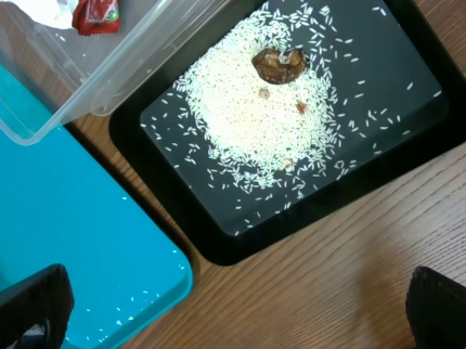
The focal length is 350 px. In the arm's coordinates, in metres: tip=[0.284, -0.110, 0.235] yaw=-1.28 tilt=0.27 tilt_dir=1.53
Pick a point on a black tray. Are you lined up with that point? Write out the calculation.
Black tray: pixel (429, 118)
Where the gripper would land: (308, 108)
Offset right in the image: about 0.100 m
Offset up in the image: about -0.002 m
Image right, in the arm's axes = (cos(yaw), sin(yaw)) = (cos(-1.28), sin(-1.28)) = (0.287, -0.958)
Image up, in the arm's axes = (-sin(yaw), cos(yaw)) = (0.958, 0.287)
Move = offset right * image right + offset up * image up = 0.100 * (0.287, -0.958) + (-0.002) * (0.958, 0.287) = (0.027, -0.096) m
New position = tip + move = (0.284, -0.110) + (0.027, -0.096) = (0.311, -0.206) m
Distance to move = sqrt(0.027^2 + (-0.096)^2) = 0.100 m
Lined up (within 0.02 m)? 0.100 >= 0.02, so no
